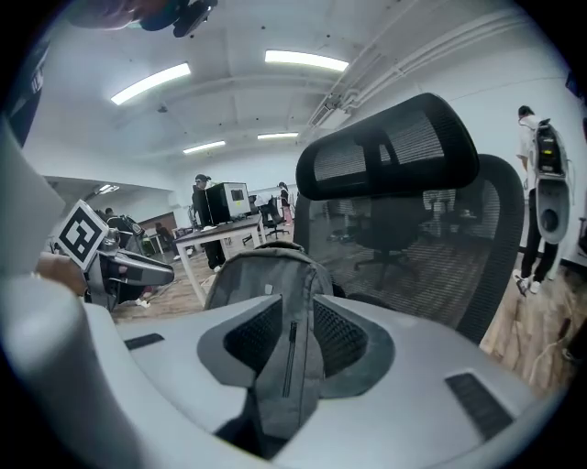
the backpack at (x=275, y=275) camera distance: 31 centimetres
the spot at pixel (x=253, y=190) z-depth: 494 centimetres
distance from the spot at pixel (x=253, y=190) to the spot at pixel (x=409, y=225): 528 centimetres
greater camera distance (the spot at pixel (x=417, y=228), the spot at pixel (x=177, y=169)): the spot at pixel (x=177, y=169)
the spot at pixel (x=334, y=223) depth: 33 centimetres
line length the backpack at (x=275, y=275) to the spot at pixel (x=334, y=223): 19 centimetres
